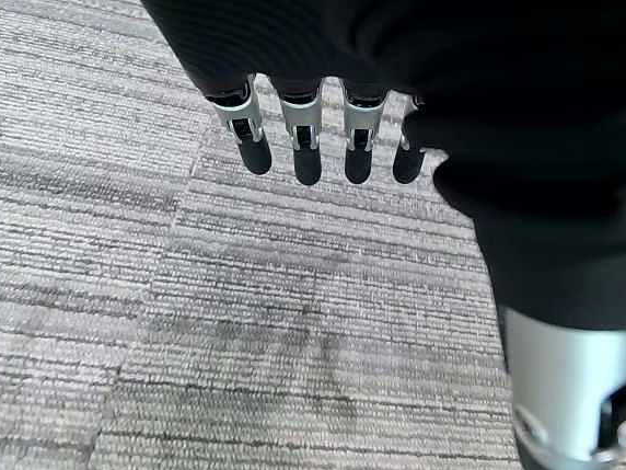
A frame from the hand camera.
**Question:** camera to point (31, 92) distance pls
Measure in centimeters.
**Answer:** Approximately 33 centimeters

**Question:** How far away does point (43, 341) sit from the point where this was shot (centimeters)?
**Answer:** Approximately 23 centimeters

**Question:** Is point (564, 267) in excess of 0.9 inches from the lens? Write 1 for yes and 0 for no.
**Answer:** 1

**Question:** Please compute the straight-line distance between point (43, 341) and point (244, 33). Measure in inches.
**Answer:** Approximately 10 inches

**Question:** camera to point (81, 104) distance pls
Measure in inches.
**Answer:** Approximately 13 inches

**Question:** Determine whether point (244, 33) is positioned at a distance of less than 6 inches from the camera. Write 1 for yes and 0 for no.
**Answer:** 1

